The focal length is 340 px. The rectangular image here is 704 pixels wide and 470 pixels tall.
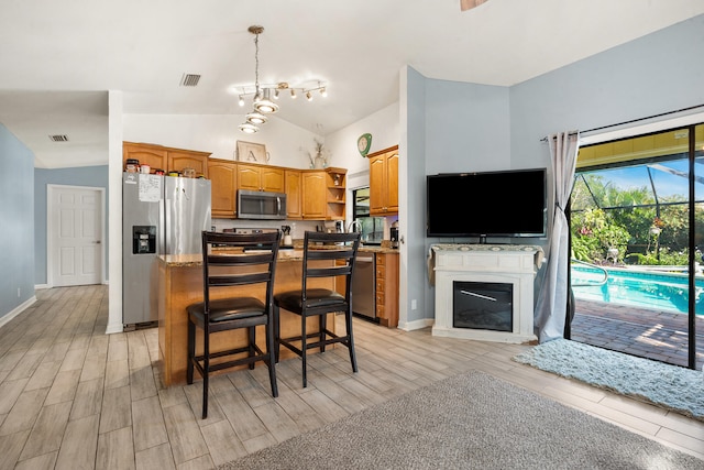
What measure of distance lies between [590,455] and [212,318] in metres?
2.19

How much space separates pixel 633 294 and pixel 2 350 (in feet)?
21.0

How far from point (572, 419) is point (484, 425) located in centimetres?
56

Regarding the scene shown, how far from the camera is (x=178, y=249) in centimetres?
438

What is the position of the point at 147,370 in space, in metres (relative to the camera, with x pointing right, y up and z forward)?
(-1.68, -1.11, 2.83)

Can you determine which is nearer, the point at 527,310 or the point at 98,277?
the point at 527,310

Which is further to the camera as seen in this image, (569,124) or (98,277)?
(98,277)

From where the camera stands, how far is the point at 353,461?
1674 mm

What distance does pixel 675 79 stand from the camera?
2.84m

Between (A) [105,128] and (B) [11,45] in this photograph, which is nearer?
(B) [11,45]

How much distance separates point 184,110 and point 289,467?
5128mm

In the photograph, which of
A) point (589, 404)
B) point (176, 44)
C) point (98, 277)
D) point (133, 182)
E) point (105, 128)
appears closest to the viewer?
point (589, 404)

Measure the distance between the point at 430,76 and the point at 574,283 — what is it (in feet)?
9.58

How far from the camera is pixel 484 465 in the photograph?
5.45 ft

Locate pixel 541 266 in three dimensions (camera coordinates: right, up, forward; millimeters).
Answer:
(2123, -357, 3848)

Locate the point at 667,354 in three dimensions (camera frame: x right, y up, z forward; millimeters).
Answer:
(2840, -1081, 3100)

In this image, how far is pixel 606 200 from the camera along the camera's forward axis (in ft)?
11.5

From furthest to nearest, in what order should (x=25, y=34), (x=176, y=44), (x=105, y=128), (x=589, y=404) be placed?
(x=105, y=128)
(x=176, y=44)
(x=25, y=34)
(x=589, y=404)

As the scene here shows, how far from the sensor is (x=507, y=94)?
414 centimetres

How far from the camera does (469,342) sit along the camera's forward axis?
3.55 metres

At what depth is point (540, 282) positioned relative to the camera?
12.7 feet

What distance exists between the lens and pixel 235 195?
5.45 metres

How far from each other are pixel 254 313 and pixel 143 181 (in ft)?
9.46
